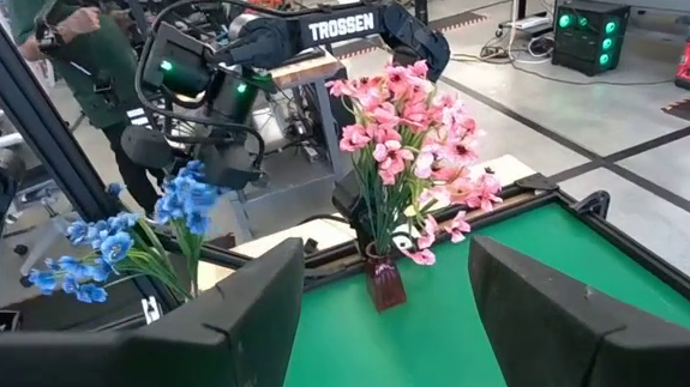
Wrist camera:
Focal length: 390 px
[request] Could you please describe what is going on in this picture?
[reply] Two dark gripper fingers reach in from the bottom of the view towards a workspace with bunches of artificial-looking flowers, one of them standing in a small vase. A black robot arm labelled TROSSEN is behind the flowers. In the background there is a person, along with some equipment and a tiled floor with dark lines.
[request] How far away does pixel (262,228) sit from the point where this was shot? Use a full sentence.
[reply] In this image, the depth of pixel (262,228) is roughly 2079 mm.
[request] Please tell me the depth of the person located at (73,49) as seen from the camera. Use a full sentence.
[reply] The distance between the lens and the person located at (73,49) is 1593 mm.
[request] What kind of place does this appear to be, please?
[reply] It appears to be an indoor robotics lab or workshop.
[request] Pick the nearer of pixel (515,124) and pixel (41,149). Use a full sentence.
[reply] Of pixel (515,124) and pixel (41,149), the shallower in depth is pixel (41,149).
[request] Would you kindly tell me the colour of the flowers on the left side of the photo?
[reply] The flowers on the left are blue.
